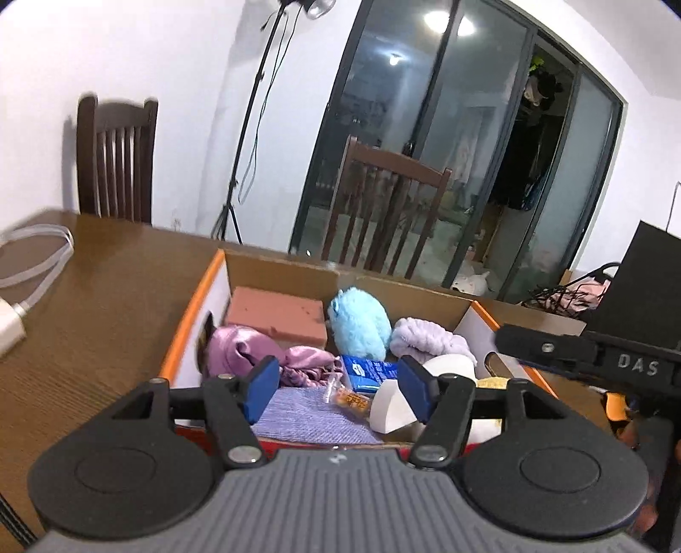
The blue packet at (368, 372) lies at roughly 27.1 cm from the camera.
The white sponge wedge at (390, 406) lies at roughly 19.8 cm from the camera.
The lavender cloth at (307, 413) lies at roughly 20.3 cm from the camera.
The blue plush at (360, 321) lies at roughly 31.9 cm from the camera.
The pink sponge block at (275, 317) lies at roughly 30.8 cm from the camera.
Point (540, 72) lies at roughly 192.0 cm from the camera.
